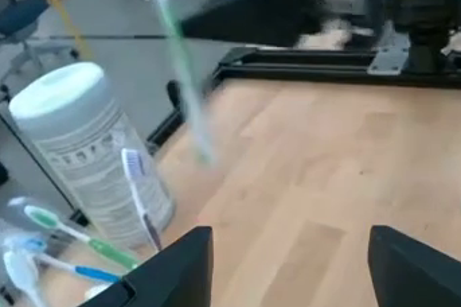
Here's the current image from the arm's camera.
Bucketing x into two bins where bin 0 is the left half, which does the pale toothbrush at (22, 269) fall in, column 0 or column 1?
Column 0
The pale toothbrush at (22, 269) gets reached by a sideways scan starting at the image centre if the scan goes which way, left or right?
Left
